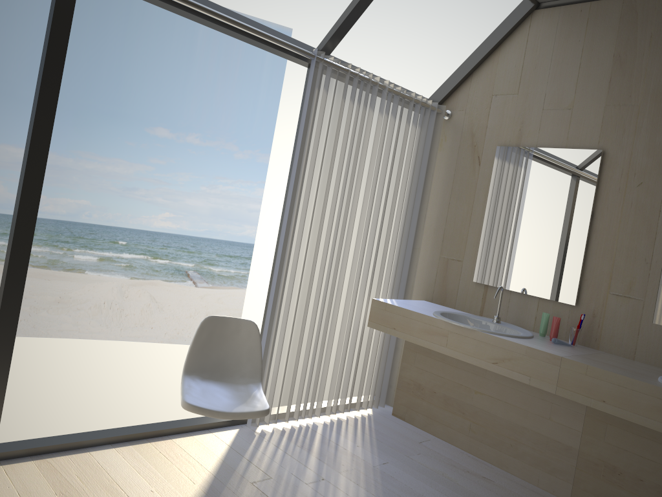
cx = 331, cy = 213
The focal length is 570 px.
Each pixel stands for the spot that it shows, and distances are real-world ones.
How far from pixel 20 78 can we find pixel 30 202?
10.5 metres

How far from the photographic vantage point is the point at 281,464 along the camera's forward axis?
278cm

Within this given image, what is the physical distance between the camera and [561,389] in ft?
8.64

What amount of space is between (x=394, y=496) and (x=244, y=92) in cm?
1186

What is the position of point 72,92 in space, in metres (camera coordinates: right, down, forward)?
(-5.35, -2.50, 11.83)

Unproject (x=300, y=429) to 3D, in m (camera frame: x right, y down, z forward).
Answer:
(-0.17, 1.23, 3.27)

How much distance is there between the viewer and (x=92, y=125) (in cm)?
1208

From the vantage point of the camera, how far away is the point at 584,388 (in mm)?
2564

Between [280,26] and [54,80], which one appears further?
[280,26]

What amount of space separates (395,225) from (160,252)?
403 inches

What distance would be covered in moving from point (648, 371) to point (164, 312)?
1179cm

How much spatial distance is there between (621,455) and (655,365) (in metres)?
0.47

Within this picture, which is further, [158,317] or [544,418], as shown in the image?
[158,317]

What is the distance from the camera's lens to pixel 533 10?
3572mm

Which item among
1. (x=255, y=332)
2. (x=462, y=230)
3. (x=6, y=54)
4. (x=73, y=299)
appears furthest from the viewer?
(x=73, y=299)

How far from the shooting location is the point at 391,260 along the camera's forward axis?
3703 millimetres

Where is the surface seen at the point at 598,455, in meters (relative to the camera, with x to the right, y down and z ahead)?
(1.33, 1.20, 2.85)

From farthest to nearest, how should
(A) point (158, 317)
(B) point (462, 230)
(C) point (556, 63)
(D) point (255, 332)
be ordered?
(A) point (158, 317) → (B) point (462, 230) → (C) point (556, 63) → (D) point (255, 332)

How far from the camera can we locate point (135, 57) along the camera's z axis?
12.4 m

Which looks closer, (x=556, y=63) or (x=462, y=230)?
(x=556, y=63)

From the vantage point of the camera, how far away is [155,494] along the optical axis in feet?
7.59

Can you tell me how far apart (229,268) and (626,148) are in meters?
11.4

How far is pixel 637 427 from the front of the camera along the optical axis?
9.00 feet
